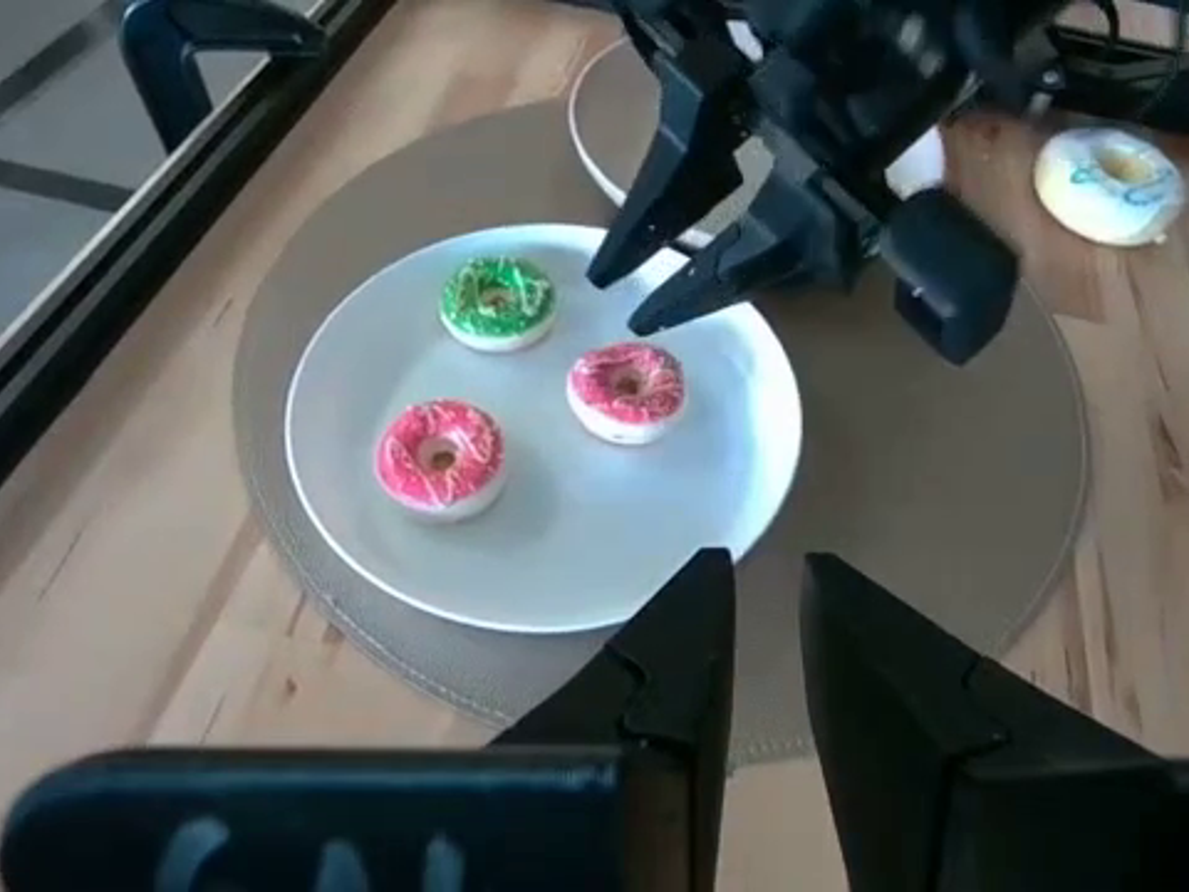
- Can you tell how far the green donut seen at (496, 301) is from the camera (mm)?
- 352 mm.
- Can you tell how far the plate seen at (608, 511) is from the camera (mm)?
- 321 mm.
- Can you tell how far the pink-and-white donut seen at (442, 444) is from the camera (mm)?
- 311 mm.
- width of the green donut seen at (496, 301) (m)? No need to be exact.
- About 0.05 m across.
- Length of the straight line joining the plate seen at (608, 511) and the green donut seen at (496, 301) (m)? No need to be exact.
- Around 0.11 m.
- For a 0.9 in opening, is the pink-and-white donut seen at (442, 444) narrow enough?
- No.
